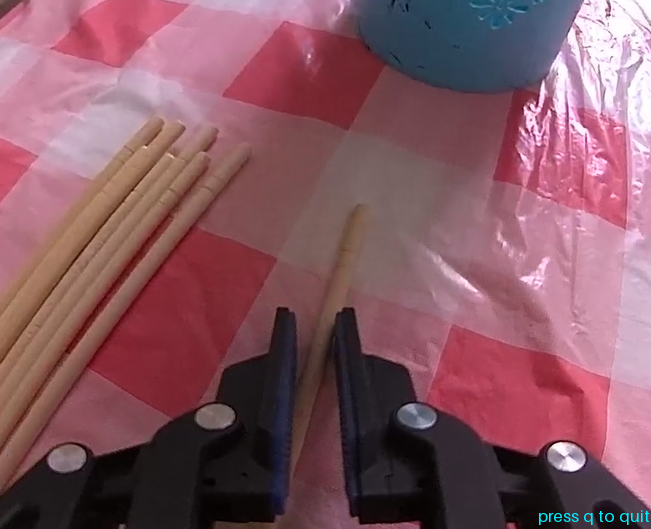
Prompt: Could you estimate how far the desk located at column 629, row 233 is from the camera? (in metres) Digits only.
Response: 0.145

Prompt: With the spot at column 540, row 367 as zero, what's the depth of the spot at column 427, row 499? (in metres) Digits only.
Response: -0.058

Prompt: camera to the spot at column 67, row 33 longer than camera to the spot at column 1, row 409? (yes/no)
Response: yes

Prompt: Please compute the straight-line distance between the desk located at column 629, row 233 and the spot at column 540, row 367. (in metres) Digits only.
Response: 0.064

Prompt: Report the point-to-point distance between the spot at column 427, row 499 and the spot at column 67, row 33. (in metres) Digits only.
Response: 0.254

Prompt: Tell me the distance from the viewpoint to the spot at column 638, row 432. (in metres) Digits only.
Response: 0.113

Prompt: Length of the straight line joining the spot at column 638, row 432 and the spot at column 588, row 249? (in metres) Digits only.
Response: 0.063

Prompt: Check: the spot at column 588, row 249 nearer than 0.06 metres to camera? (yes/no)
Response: no

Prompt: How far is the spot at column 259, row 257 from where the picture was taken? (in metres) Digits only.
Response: 0.143

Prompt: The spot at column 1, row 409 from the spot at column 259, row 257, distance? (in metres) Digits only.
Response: 0.094

